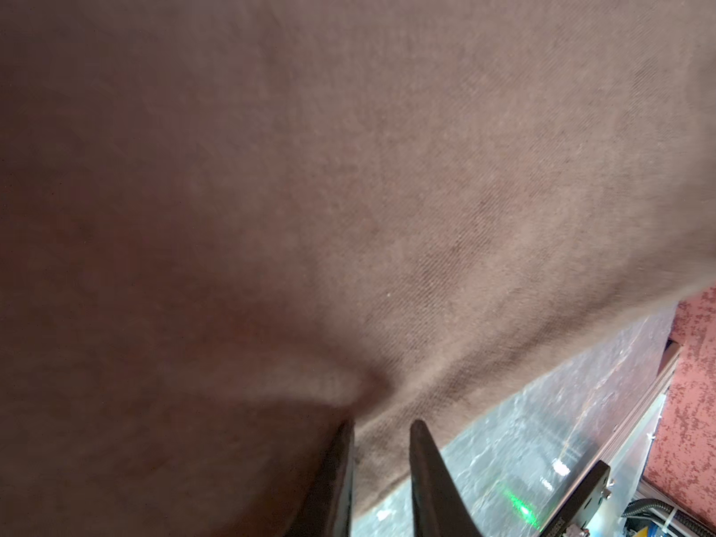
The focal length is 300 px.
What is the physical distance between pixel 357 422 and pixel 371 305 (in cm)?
3.8

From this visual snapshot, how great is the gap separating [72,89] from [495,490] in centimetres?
24.5

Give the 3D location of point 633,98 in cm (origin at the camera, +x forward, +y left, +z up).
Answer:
(10.7, -10.6, 6.1)

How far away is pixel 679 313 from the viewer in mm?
369

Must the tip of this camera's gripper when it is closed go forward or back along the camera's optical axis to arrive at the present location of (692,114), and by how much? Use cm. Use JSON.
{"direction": "forward", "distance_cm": 3.2}

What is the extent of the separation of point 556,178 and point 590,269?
0.055 m

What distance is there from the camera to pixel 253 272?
0.069m

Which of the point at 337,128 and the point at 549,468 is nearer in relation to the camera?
the point at 337,128

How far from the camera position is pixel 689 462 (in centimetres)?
42.0

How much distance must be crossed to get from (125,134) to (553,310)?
15.1cm

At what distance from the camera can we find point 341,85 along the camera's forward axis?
6.3cm

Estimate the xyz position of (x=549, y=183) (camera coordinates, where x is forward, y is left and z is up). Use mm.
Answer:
(99, -66, 27)

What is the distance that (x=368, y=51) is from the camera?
0.063 meters

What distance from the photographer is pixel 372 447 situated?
0.104m

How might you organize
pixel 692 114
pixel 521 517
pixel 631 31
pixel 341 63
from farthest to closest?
1. pixel 521 517
2. pixel 692 114
3. pixel 631 31
4. pixel 341 63

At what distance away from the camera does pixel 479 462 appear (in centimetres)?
16.2

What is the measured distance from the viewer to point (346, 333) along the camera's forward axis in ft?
0.278

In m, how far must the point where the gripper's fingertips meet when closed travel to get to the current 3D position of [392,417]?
0.012

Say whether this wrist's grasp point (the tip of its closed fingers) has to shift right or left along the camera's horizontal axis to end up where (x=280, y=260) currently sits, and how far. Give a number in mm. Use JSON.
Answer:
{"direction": "left", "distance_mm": 25}

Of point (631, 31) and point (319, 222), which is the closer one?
point (319, 222)

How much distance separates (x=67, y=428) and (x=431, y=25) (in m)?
0.106

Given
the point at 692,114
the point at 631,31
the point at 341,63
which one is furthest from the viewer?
the point at 692,114

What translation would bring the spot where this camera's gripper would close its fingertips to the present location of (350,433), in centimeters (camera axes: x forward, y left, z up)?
(-0.6, 0.9, 0.6)

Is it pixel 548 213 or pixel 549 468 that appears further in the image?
pixel 549 468

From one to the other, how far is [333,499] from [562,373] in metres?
0.185

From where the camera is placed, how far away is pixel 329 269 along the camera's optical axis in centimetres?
7.6

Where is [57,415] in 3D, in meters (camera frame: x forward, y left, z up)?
(0.061, 0.055, -0.025)
